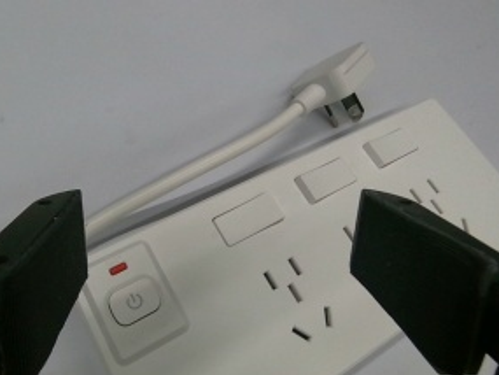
Can you tell whether the main power button at pixel x=135, y=298 is broader than 1.2 in?
A. Yes
B. No
=> B
how far the plug at pixel x=340, y=74 from the main power button at pixel x=135, y=298
A. 6 in
B. 3 in
C. 2 in
D. 1 in
=> A
